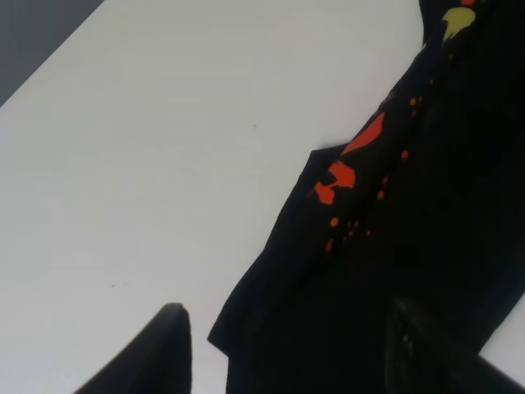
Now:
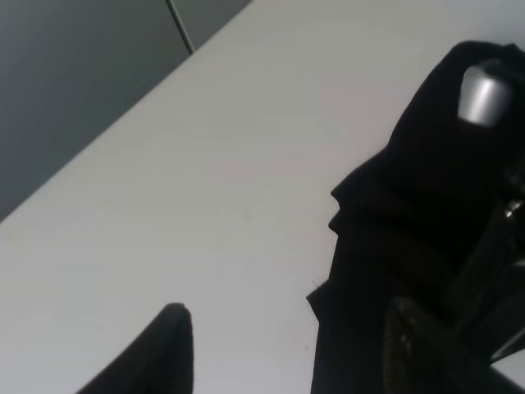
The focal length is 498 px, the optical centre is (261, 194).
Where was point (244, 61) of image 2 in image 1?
out of view
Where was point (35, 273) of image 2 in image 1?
[19, 222]
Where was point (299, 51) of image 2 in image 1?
out of view
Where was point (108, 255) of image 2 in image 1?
[101, 197]
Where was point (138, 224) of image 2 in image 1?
[132, 158]
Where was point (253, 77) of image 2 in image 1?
out of view
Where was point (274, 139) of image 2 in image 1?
[290, 41]
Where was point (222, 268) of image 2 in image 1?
[237, 206]
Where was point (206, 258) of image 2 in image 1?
[216, 196]
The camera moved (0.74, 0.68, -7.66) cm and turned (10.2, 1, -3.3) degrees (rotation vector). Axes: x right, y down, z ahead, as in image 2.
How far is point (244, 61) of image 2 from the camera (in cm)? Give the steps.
Match in image 1: out of view, so can't triangulate
Depth ≈ 48.9 cm
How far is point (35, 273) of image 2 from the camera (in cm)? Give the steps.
Match in image 1: (19, 222)
Lens distortion: small
Corrected for the turn = (19, 222) rotated by (-10.2, -1, 3.3) degrees = (-2, 298)
Disparity in x = -2 - 35 = -37 px
Pixels from centre = -2 - 261 = -263 px
Depth = (focal length × move right - pixels from centre × move ahead) / disparity = (498 × 0.74 - (-263) × (-7.66)) / (-37) = (368.52 - 2014.58) / (-37) = -1646.06 / (-37) = 44.5 cm
